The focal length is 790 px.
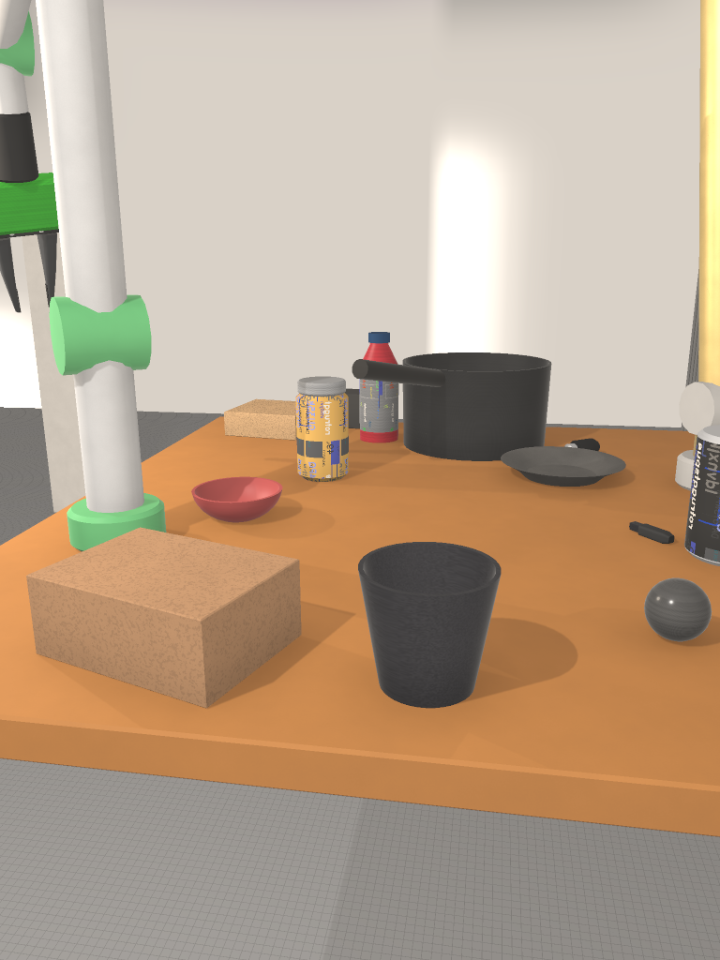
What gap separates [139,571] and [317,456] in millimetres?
413

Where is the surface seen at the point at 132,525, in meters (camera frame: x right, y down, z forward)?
(-0.200, 0.040, 0.697)

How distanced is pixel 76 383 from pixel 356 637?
0.34m

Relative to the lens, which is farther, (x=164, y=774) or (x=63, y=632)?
(x=63, y=632)

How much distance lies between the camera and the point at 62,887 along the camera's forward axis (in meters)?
1.43

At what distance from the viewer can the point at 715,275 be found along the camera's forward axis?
0.84 metres

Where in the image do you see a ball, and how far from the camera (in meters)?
(678, 609), 0.521 meters

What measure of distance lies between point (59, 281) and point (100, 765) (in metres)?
3.11

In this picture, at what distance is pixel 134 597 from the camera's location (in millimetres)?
477

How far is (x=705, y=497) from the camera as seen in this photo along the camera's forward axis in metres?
0.67

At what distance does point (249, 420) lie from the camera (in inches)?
44.95

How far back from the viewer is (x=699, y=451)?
2.194 ft

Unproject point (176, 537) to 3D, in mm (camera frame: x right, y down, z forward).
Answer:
(-134, 42, 577)

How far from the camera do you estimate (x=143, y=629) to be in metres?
0.47

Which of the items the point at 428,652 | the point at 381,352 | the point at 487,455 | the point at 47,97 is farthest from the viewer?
the point at 381,352

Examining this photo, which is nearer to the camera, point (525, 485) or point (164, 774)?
point (164, 774)

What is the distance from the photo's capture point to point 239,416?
1145mm

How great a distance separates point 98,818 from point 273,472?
1037mm

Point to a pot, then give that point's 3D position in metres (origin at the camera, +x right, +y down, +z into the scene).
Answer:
[468, 402], at (0.136, -0.097, 0.992)
